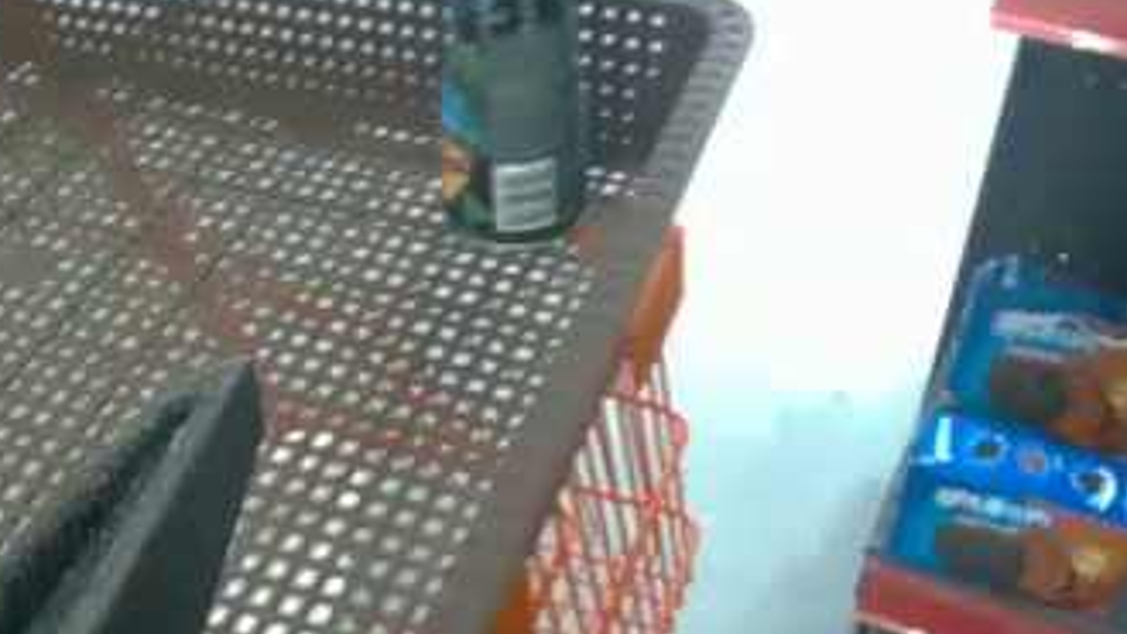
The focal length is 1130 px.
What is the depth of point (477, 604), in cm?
30.8
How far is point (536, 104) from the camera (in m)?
0.451
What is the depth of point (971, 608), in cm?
76.8
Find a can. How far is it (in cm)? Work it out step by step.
Pixel: (508, 49)
Edges: (448, 45), (582, 34)
Size in pixels = sqrt((582 - 448)^2 + (45 - 34)^2) = 134 px
True size: about 5.2 cm
Distance from the camera = focal length * true size / size in pixels = 1130 * 5.2 / 134 = 43.9 cm
